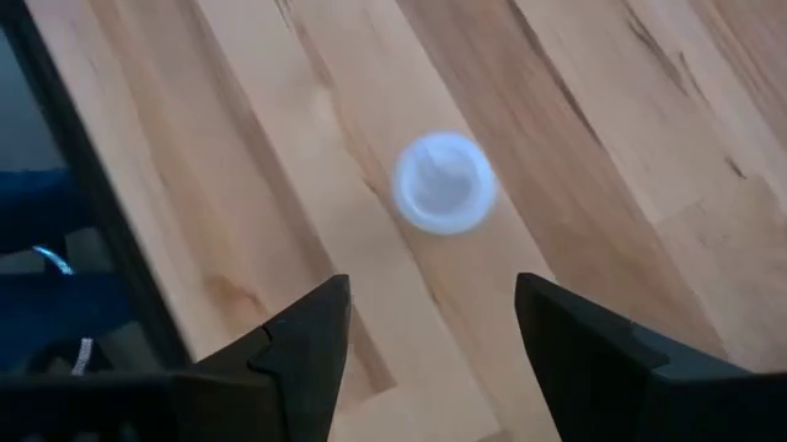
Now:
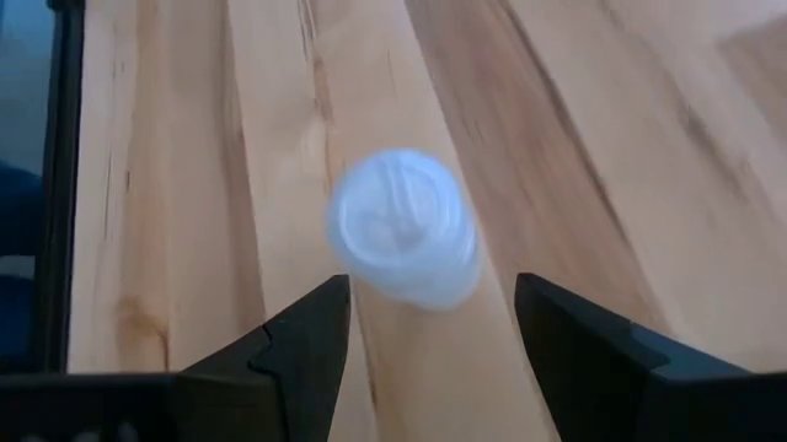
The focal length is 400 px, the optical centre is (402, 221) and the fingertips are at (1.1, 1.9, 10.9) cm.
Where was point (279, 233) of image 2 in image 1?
[323, 201]
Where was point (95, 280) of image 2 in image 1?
[174, 269]
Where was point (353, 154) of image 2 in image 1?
[363, 114]
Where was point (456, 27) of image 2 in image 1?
out of view
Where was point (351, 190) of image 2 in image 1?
[409, 174]
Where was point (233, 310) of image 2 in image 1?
[305, 273]
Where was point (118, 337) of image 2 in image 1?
[215, 306]
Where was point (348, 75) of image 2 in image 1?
[335, 39]
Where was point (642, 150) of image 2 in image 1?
[603, 64]
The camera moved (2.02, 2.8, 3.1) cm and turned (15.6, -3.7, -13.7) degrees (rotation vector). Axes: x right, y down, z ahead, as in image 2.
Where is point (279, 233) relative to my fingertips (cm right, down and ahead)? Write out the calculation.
Same point in image 1: (323, 201)
Lens distortion: small
With the camera's turn undone = (323, 201) rotated by (-15.6, 3.7, 13.7) degrees = (342, 295)
Parallax in x = 342 - 279 = 63 px
Pixels from centre = 342 - 402 = -60 px
Depth = (focal length * move right - pixels from centre * move ahead) / parallax = (400 * 2.02 - (-60) * 3.1) / 63 = (808 - (-186)) / 63 = 994 / 63 = 15.8 cm
Right of the camera = (x - centre x) * depth / focal length = (279 - 402) * 15.8 / 400 = -4.9 cm
Down from the camera = (y - centre y) * depth / focal length = (233 - 221) * 15.8 / 400 = 0.5 cm
From the fingertips = (right, down, depth) - fingertips = (-4.9, 0.5, 15.8) - (1.1, 1.9, 10.9) = (-6.0, -1.4, 4.9) cm
Between the fingers? no
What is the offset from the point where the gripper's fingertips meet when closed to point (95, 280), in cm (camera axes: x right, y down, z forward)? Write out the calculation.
Same point in image 1: (174, 269)
Lens distortion: small
With the camera's turn undone = (174, 269) rotated by (-15.6, 3.7, 13.7) degrees = (178, 326)
Parallax in x = 178 - 95 = 83 px
Pixels from centre = 178 - 402 = -224 px
Depth = (focal length * move right - pixels from centre * move ahead) / parallax = (400 * 2.02 - (-224) * 3.1) / 83 = (808 - (-694.4)) / 83 = 1502.4 / 83 = 18.1 cm
Right of the camera ~ -14.1 cm
Down from the camera ~ 2.7 cm
From the fingertips = (right, down, depth) - fingertips = (-14.1, 2.7, 18.1) - (1.1, 1.9, 10.9) = (-15.2, 0.8, 7.2) cm
Between the fingers? no
